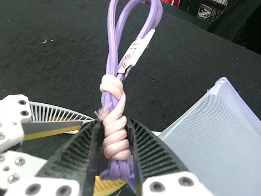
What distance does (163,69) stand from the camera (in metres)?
0.332

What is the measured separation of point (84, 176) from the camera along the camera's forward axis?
0.083 meters

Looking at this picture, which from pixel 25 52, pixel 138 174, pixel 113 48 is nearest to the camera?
pixel 138 174

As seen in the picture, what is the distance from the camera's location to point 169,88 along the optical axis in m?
0.306

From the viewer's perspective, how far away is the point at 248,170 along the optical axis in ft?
0.762

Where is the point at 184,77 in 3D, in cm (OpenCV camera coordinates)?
(9.7, -3.1, 32.0)

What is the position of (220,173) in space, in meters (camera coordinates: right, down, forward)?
(0.114, 0.096, 0.229)

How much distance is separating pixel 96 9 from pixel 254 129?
1.328 ft

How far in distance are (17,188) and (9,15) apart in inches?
18.87

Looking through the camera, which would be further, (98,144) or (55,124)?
(55,124)

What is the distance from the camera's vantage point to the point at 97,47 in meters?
0.364

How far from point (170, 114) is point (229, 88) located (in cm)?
11.9

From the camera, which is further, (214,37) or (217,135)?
(214,37)

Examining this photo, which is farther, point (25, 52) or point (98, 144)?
point (25, 52)

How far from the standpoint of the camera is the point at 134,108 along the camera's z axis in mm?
282

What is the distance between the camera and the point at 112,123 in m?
0.123

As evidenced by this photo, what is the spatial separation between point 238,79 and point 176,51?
119mm

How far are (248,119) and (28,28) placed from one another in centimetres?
44.8

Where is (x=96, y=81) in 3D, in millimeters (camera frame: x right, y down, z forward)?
(-54, -24, 314)

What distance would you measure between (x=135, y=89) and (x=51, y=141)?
5.73 inches

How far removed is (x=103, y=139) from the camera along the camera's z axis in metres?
0.122

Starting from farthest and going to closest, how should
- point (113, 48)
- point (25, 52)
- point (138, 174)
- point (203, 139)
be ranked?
point (25, 52), point (203, 139), point (113, 48), point (138, 174)

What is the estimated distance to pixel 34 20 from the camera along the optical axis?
0.416m
